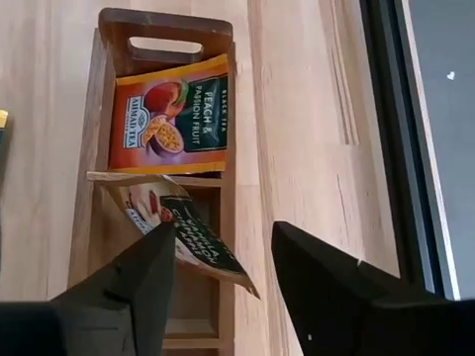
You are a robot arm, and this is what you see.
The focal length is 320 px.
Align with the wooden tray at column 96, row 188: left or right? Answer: left
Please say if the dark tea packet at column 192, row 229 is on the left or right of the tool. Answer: left
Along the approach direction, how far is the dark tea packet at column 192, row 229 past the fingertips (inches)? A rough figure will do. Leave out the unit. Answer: 1
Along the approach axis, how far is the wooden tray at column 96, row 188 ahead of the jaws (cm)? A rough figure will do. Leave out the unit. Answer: 5
